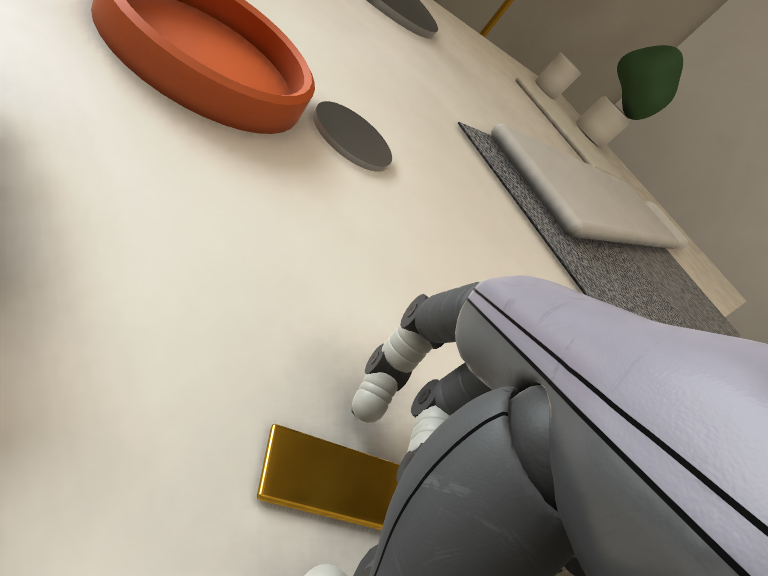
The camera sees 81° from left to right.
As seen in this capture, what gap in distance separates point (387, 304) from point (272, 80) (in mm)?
183

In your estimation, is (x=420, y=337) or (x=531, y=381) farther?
(x=420, y=337)

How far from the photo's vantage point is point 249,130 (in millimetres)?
260

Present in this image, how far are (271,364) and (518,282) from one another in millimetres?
105

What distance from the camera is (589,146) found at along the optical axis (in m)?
1.081

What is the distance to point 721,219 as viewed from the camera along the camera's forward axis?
144.2cm

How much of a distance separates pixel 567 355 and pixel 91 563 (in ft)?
0.398

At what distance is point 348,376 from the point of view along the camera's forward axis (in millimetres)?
195

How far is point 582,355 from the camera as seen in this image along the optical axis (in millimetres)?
70

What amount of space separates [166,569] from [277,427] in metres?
0.051

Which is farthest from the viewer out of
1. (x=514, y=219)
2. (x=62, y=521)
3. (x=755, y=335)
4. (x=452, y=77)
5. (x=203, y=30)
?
(x=755, y=335)

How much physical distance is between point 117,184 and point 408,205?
0.195 m

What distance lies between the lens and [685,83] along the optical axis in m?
1.493

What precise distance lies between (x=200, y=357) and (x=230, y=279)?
0.040m

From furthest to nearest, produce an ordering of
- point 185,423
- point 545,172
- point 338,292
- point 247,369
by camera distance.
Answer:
point 545,172 → point 338,292 → point 247,369 → point 185,423

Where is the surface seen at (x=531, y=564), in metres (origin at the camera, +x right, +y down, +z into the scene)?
(0.023, 0.043, 0.069)

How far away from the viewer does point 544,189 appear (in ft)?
1.720

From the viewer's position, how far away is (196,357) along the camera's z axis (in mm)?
157

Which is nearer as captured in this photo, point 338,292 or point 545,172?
point 338,292

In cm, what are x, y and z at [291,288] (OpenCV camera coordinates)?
(-4.3, 0.0, 20.6)

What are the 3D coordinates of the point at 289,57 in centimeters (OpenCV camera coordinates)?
(-6.6, -16.2, 31.3)

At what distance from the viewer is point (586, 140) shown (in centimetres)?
111.6
